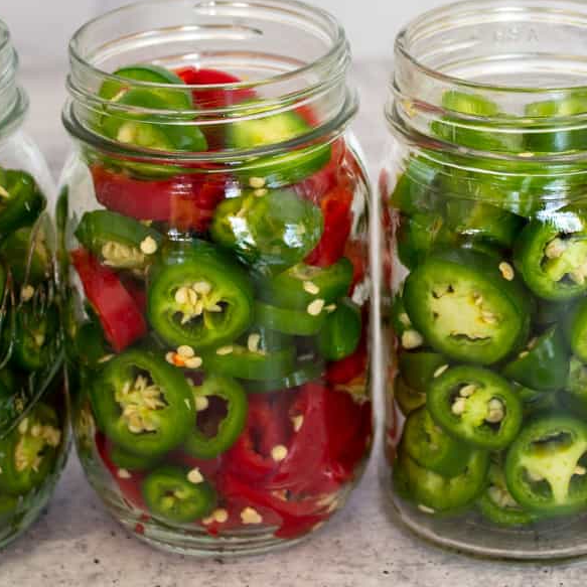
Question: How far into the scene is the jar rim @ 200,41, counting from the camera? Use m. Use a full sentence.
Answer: The distance between the lens and the jar rim @ 200,41 is 0.558 m.

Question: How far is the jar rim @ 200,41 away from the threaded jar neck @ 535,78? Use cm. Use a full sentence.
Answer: The Euclidean distance from the jar rim @ 200,41 to the threaded jar neck @ 535,78 measures 9.2 cm.

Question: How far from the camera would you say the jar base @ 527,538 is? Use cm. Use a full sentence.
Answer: The jar base @ 527,538 has a depth from the camera of 52.2 cm.

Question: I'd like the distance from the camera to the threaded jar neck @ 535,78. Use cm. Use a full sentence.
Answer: The threaded jar neck @ 535,78 has a depth from the camera of 55.7 cm.

